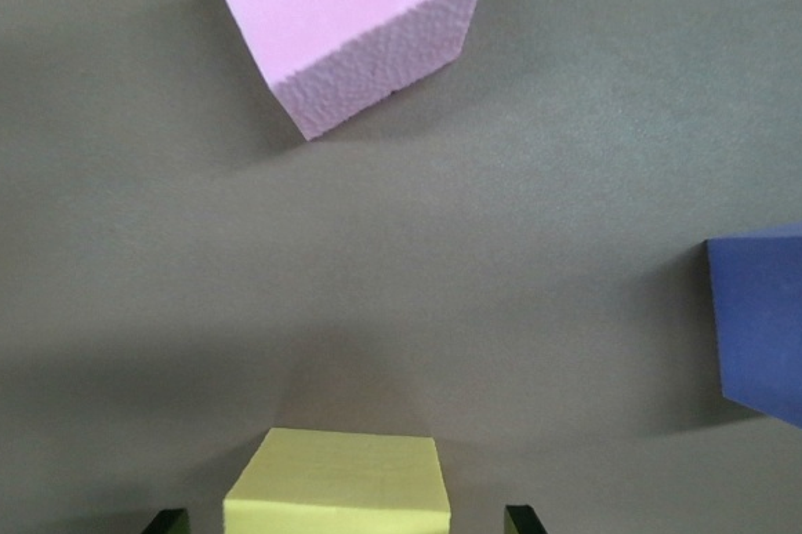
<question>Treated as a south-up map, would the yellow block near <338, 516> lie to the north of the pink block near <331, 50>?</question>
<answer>Yes</answer>
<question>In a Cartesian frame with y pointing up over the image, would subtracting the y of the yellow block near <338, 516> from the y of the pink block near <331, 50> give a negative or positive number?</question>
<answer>Positive</answer>
